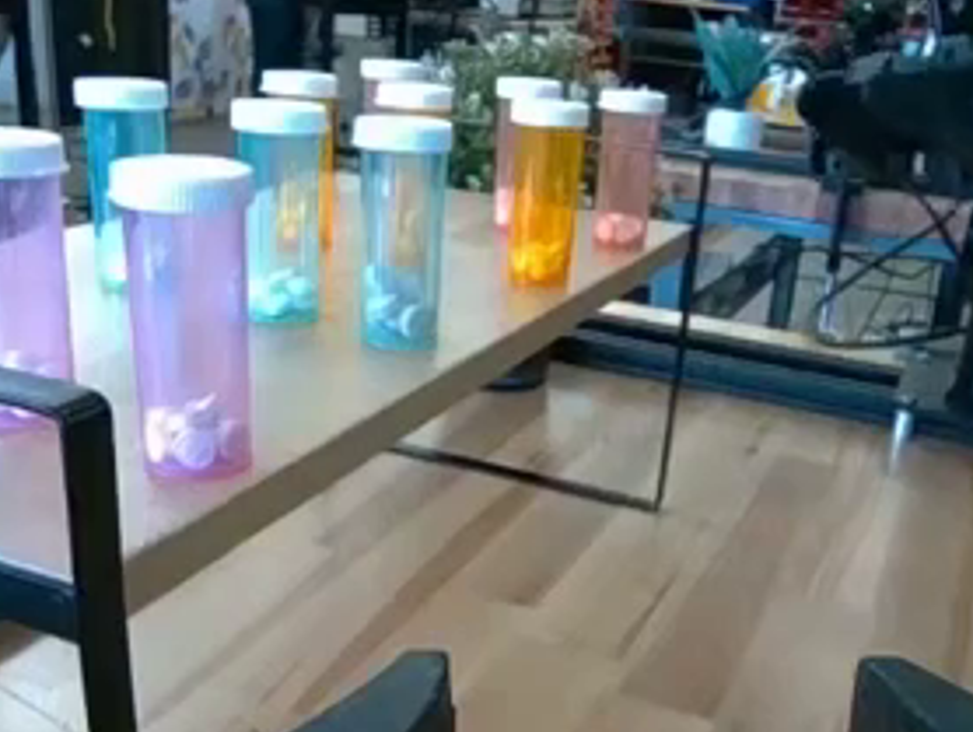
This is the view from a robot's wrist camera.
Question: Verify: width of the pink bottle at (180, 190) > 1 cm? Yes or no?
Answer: yes

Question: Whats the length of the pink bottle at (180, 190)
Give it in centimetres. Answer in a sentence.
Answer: That's around 6 cm.

